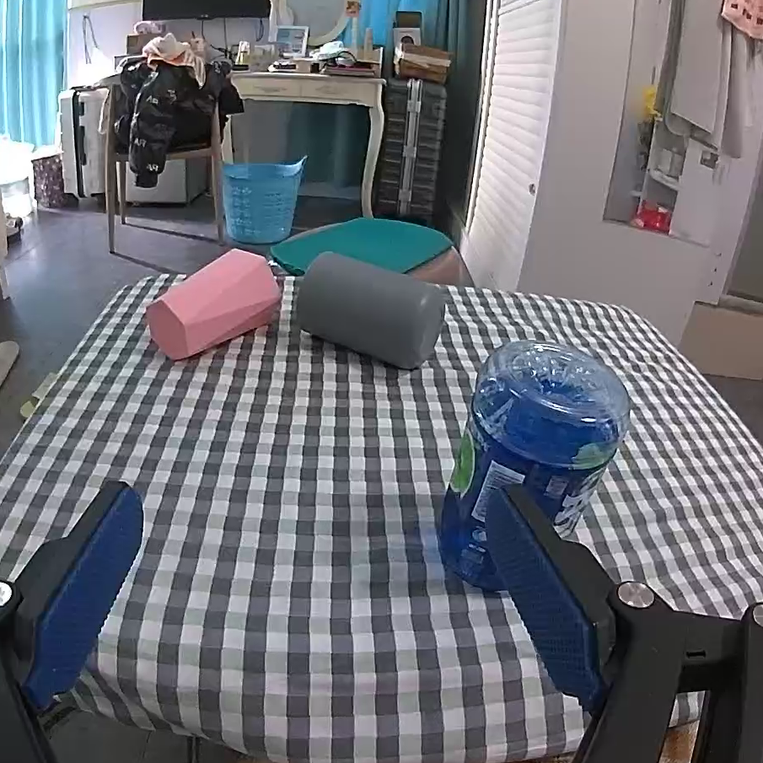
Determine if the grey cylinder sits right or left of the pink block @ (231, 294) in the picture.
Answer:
Right.
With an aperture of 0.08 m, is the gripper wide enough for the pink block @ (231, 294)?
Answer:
Yes.
